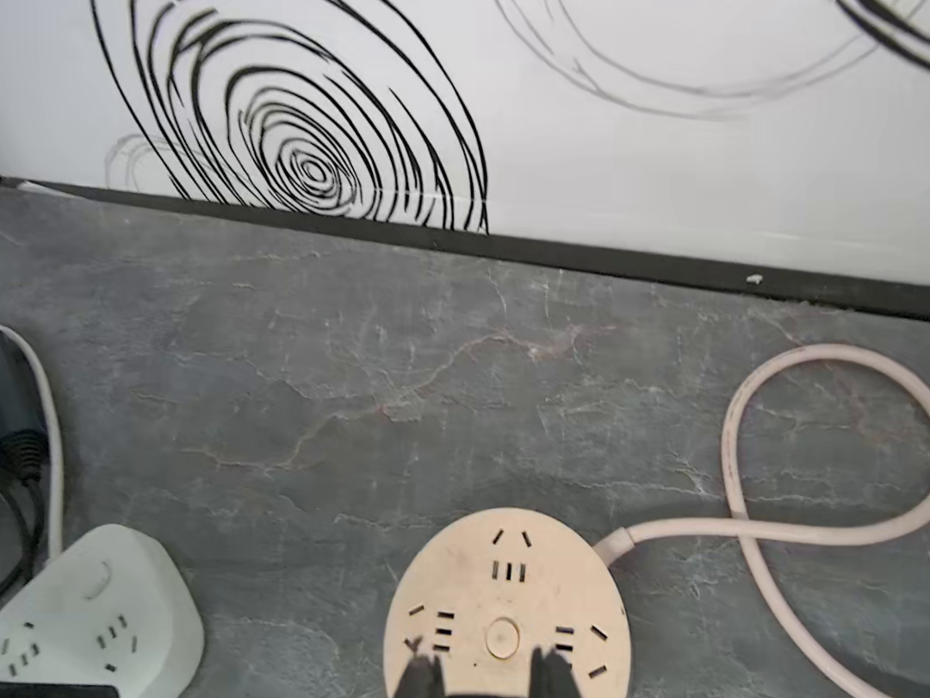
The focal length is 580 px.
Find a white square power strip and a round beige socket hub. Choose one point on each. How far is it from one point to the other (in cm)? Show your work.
White square power strip: pixel (86, 627), depth: about 29.2 cm
Round beige socket hub: pixel (504, 601), depth: about 25.8 cm
Gap in the image plane: about 21.2 cm
Depth gap = 29.2 - 25.8 = 3.4 cm
Straight-line distance = sqrt(gap in the image plane^2 + depth gap^2) = sqrt(21.2^2 + 3.4^2) = 21.5 cm
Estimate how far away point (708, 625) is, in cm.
26.2
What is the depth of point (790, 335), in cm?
32.2
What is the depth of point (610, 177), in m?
0.365
